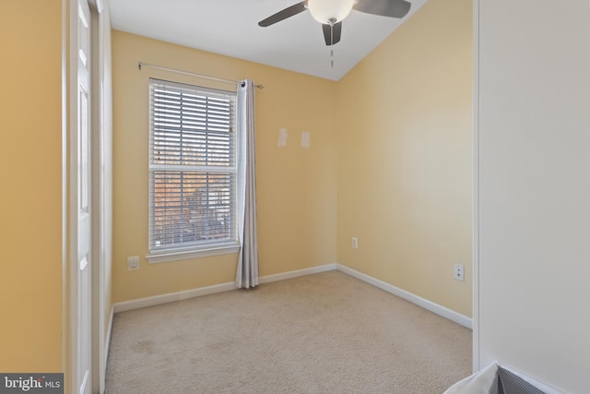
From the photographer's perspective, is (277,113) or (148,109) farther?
(277,113)

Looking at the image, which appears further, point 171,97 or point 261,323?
point 171,97

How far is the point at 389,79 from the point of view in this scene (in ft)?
9.73

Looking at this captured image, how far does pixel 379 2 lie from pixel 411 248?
208 cm

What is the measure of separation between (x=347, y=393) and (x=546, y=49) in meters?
1.68

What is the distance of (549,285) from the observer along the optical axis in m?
0.77

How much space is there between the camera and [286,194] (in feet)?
11.0

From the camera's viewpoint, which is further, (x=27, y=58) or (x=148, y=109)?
(x=148, y=109)

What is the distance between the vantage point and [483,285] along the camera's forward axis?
92 centimetres

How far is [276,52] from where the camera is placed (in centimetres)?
299

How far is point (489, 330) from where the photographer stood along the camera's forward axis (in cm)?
91

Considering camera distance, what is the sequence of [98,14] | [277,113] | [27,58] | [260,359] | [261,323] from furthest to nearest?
[277,113]
[261,323]
[260,359]
[98,14]
[27,58]

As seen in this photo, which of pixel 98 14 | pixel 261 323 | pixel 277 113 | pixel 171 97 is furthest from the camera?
pixel 277 113

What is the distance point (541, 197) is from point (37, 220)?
1398 millimetres

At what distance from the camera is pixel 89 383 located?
1402 mm

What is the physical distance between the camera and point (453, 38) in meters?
2.36

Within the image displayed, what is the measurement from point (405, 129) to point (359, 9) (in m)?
1.27

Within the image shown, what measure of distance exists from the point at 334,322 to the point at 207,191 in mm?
1740

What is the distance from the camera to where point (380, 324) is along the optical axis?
7.52ft

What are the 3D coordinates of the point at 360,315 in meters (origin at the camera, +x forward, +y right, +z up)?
(2.45, 0.57, -1.02)

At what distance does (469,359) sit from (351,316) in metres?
0.89

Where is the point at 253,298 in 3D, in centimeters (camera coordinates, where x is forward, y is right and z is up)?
(279, -41, -100)

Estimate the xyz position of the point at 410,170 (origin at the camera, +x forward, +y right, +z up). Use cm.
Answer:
(277, 113, 26)
